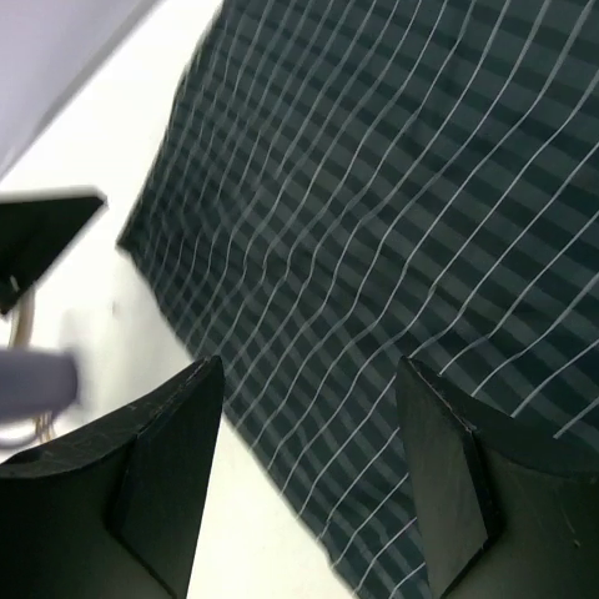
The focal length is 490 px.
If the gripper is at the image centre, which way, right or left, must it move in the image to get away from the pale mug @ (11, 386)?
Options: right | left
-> right
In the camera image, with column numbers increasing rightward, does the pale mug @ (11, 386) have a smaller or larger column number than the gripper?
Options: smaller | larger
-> smaller
